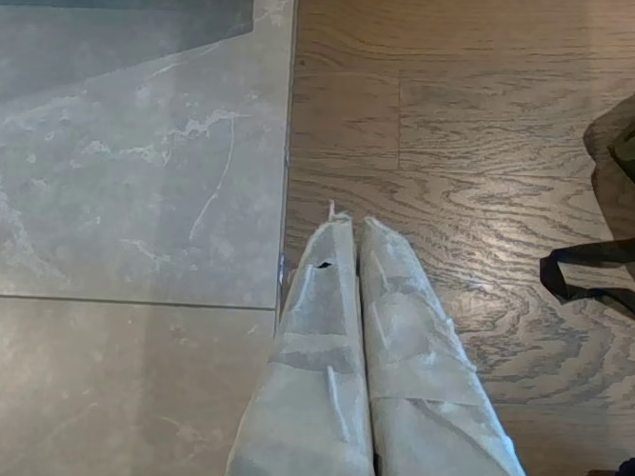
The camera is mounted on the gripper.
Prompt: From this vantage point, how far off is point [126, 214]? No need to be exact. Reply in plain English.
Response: It's 0.69 meters away.

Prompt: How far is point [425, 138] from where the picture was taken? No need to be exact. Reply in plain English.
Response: Somewhere near 0.72 meters.

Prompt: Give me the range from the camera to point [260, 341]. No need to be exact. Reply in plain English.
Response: Roughly 0.66 meters from the viewpoint.

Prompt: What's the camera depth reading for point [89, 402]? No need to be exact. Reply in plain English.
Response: Roughly 0.64 meters from the viewpoint.

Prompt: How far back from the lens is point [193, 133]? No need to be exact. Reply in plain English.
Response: Roughly 0.72 meters.

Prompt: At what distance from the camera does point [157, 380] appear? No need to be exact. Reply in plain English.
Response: Looks like 0.65 meters.

